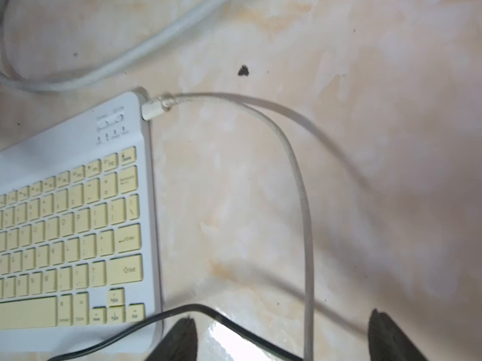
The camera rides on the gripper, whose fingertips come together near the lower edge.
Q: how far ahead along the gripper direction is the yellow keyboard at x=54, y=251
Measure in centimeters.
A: To be level with the yellow keyboard at x=54, y=251, the gripper must still advance 10.3 cm.
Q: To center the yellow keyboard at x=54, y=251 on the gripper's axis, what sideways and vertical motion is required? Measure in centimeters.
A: To line the gripper up with the yellow keyboard at x=54, y=251 in its own frame, it should move 17.0 cm to the left and 5.9 cm down.
